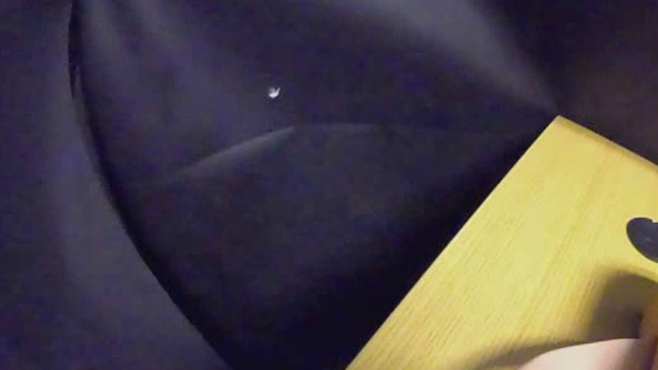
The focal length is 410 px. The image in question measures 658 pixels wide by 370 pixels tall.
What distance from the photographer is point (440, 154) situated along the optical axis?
417 mm

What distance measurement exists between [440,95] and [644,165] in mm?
231

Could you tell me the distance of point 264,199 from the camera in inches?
15.47

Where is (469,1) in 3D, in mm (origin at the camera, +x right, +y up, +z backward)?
(107, 192, -323)

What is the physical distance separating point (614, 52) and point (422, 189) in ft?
0.78

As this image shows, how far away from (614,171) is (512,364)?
0.25 metres

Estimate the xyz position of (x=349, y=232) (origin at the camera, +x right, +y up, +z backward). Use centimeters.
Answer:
(1.9, -5.0, -38.6)

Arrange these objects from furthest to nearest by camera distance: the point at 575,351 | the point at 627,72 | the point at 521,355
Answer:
the point at 627,72
the point at 521,355
the point at 575,351

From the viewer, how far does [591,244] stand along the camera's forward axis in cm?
26.5

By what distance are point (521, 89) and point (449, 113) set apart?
0.08 meters

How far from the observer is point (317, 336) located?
14.08 inches

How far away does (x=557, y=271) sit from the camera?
0.824 ft

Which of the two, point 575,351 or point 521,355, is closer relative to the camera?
point 575,351

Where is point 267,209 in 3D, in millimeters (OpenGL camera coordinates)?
(-60, -24, -390)

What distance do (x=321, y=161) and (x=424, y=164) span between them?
0.11 meters

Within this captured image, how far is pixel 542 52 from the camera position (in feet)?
1.07

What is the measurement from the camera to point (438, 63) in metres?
0.37

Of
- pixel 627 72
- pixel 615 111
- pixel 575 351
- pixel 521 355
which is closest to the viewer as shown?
pixel 575 351

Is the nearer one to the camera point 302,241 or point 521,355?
point 521,355

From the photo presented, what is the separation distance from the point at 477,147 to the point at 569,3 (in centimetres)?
20.3

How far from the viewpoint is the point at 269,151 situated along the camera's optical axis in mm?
411

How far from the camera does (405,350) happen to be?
0.731ft

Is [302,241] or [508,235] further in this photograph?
[302,241]
